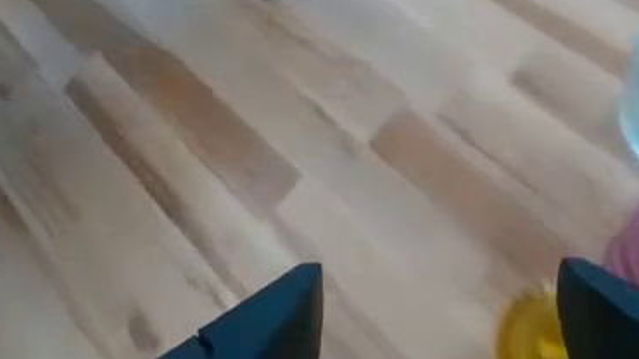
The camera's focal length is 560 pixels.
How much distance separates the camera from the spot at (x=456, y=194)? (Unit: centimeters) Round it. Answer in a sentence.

The camera sees the spot at (x=456, y=194) at a depth of 34 cm.

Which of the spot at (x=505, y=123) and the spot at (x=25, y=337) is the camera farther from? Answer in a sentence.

Of the spot at (x=505, y=123) and the spot at (x=25, y=337), the one with the larger depth is the spot at (x=25, y=337).

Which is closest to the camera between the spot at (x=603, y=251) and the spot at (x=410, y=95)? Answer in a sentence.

Of the two, the spot at (x=603, y=251) and the spot at (x=410, y=95), the one nearest the camera is the spot at (x=603, y=251).

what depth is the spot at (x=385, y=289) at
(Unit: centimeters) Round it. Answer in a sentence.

The estimated depth of the spot at (x=385, y=289) from the camera is 34 cm.

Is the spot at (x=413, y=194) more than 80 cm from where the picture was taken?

No.

